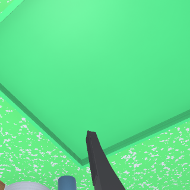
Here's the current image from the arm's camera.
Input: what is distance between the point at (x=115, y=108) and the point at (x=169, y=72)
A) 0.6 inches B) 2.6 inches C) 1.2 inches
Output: B
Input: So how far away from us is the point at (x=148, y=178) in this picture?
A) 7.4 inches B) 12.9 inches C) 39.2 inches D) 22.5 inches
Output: B
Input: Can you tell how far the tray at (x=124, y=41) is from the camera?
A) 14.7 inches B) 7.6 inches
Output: B
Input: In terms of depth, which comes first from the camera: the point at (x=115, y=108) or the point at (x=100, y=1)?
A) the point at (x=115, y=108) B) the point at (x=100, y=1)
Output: B
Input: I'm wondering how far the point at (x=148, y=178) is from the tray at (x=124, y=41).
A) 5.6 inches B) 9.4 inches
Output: B
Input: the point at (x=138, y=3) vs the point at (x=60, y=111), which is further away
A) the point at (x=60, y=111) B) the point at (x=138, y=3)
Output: A
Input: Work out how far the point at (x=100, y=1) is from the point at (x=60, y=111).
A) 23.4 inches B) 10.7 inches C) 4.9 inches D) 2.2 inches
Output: C
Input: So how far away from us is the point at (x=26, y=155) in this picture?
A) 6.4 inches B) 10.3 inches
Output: B
